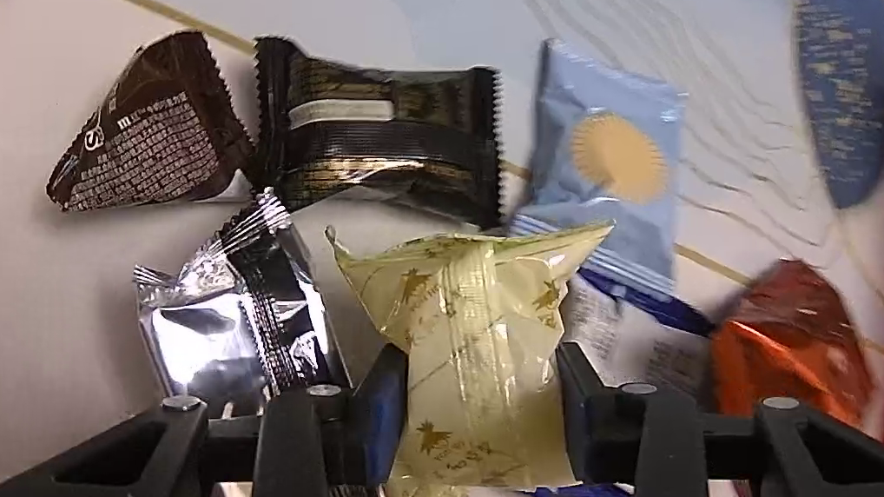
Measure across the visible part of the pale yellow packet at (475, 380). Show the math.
Real span ≈ 5.4 cm
Endpoints: (470, 236), (479, 484)
Apparent span = √((479 − 470)² + (484 − 236)²) = 248 px
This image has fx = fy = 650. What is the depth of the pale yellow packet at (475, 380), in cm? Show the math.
Distance from the camera = focal length × real span / apparent span = 650 × 5.4 / 248 = 14.2 cm
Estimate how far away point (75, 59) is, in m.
0.181
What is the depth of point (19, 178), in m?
0.168
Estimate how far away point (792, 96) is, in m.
0.283
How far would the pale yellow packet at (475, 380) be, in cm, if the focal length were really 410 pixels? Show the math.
Distance from the camera = focal length × real span / apparent span = 410 × 5.4 / 248 = 8.9 cm
